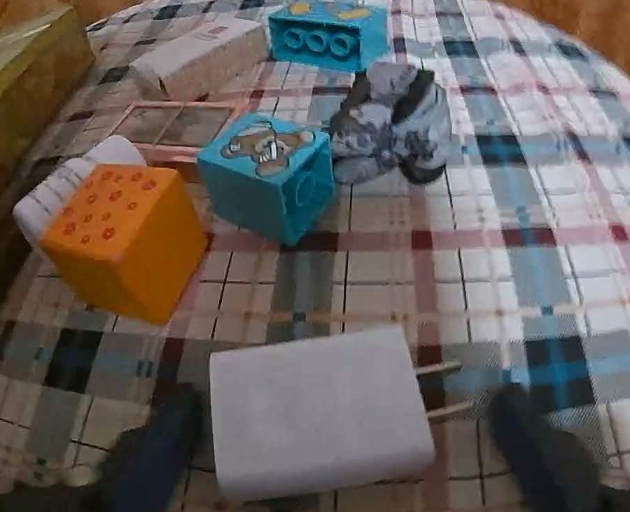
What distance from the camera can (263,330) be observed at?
0.450ft

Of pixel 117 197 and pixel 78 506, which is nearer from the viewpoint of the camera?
pixel 78 506

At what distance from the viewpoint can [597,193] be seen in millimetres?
154

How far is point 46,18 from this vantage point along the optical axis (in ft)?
0.865

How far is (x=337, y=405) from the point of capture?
0.098m

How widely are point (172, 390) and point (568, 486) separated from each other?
0.113m

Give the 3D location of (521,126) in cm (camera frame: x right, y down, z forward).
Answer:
(10.1, -6.5, 18.9)

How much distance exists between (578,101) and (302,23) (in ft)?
0.549

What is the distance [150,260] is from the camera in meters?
0.128

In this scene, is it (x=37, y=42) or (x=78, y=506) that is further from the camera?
(x=37, y=42)

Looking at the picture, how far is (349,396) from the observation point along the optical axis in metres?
0.099

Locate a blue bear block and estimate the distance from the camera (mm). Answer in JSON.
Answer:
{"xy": [264, 181], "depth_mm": 137}

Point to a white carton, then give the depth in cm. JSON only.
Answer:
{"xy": [201, 59], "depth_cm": 22.6}

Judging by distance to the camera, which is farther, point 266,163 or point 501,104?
point 501,104

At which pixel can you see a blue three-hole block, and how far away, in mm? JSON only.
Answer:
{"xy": [327, 34], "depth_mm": 231}

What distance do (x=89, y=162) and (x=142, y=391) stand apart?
0.306ft

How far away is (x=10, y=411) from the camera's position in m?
0.123

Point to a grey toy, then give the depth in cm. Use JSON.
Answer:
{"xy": [397, 125], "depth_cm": 15.3}

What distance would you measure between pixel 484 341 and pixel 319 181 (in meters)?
0.079

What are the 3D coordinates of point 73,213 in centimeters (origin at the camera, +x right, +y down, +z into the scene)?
(-8.1, -1.4, 12.7)

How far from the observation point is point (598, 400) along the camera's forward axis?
0.103 metres

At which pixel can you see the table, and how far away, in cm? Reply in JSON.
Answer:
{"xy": [586, 279], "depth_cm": 13.0}

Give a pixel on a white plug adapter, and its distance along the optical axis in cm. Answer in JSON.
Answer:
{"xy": [317, 412], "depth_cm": 9.7}
